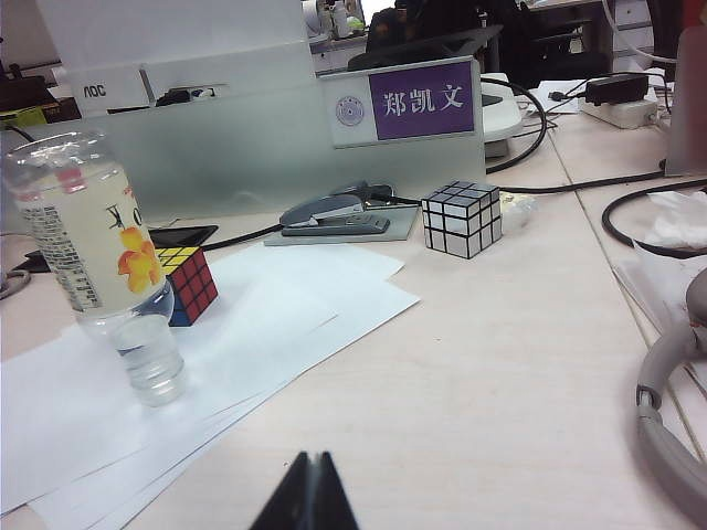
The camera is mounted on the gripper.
range to the stapler located at 334,213 ... 59.8 centimeters
range to the spot at pixel 479,33 ... 83.3 centimeters
range to the spot at pixel 241,62 ... 76.5 centimeters
range to the spot at pixel 601,115 ... 82.5 centimeters
range to the spot at pixel 264,326 ... 45.7 centimeters
